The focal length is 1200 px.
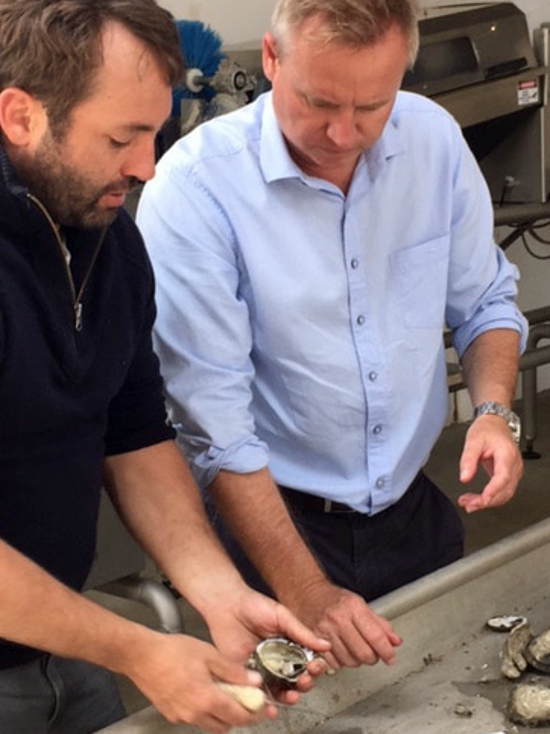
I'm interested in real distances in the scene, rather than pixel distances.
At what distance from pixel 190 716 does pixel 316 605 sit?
10.1 inches

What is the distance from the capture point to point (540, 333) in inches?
151

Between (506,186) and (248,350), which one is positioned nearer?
(248,350)

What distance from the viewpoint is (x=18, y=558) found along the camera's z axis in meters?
1.01

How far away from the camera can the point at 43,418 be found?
109 cm

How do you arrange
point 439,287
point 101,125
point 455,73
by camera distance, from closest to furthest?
point 101,125, point 439,287, point 455,73

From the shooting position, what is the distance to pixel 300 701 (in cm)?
121

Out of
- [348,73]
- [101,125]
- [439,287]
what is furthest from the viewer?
[439,287]

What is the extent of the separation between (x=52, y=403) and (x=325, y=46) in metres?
0.50

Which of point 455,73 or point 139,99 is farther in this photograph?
point 455,73

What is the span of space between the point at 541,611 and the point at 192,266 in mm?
585

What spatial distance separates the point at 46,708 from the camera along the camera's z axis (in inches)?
48.9

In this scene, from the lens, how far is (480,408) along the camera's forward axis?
1.55m

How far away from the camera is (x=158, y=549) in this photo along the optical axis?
4.15ft

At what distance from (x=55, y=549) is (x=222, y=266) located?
396mm

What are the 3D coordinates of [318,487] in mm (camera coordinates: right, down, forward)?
(53, 148, 1494)

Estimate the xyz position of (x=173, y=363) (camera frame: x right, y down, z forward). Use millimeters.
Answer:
(-117, -4, 1389)

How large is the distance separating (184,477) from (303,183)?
387mm

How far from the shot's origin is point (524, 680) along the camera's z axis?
1288 millimetres

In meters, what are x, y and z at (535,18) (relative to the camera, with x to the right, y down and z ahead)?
(0.73, -0.98, 3.35)

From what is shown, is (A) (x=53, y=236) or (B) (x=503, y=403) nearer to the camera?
(A) (x=53, y=236)

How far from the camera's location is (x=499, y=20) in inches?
122

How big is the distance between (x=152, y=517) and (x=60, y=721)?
23cm
